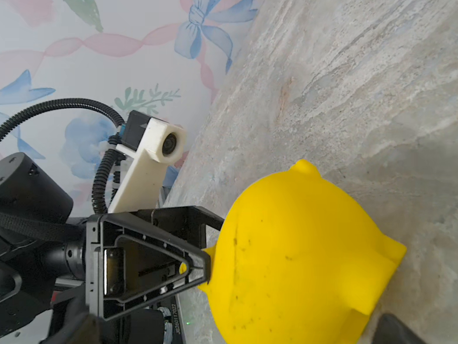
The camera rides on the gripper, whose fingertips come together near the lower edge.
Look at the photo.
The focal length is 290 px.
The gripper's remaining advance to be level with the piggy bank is 4.8 cm.
